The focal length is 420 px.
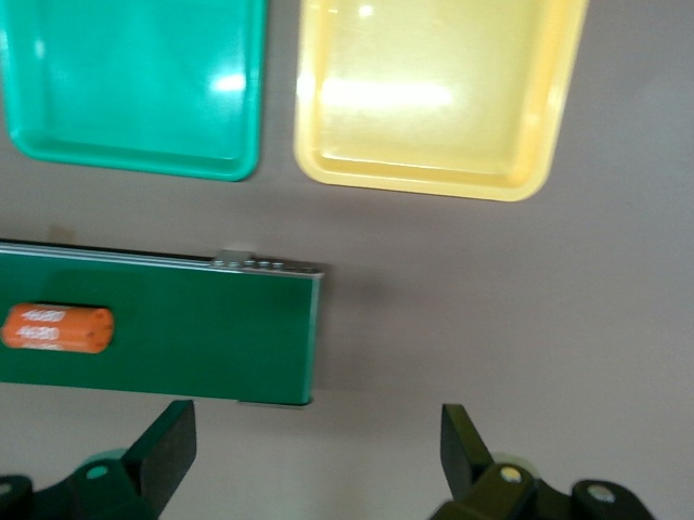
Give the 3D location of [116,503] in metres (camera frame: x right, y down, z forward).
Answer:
(-0.053, 0.055, 0.095)

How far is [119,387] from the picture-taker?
0.46 m

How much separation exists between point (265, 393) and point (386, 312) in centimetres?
16.8

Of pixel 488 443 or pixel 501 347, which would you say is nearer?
pixel 501 347

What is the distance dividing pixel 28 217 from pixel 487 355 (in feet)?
1.86

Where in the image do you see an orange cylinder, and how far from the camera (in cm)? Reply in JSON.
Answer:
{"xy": [55, 327], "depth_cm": 38.8}

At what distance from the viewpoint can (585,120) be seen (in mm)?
448

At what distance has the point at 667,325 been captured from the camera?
518mm

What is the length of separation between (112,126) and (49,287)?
0.18 metres

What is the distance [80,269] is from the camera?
1.379 feet

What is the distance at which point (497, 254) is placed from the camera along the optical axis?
48.9 centimetres

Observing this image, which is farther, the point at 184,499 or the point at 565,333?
the point at 184,499

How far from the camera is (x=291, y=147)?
1.487 ft

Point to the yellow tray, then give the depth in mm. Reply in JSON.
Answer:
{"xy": [434, 98], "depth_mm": 440}

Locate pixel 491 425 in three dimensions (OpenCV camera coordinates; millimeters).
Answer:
(189, 218, 556)

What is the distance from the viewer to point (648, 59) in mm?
432

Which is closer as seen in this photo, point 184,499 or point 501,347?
point 501,347

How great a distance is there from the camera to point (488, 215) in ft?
1.56

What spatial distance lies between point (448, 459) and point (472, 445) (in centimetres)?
2.2
